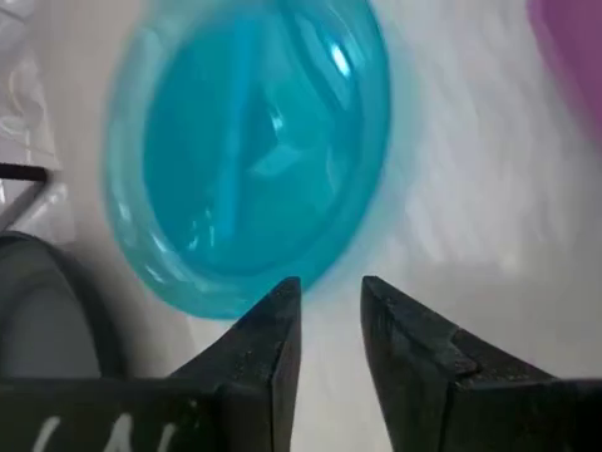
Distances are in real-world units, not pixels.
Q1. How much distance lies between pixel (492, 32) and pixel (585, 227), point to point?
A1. 67 mm

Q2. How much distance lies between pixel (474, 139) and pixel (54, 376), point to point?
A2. 267 mm

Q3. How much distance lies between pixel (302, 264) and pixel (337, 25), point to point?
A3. 92 mm

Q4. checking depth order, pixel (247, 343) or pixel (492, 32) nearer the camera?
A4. Pixel (247, 343)

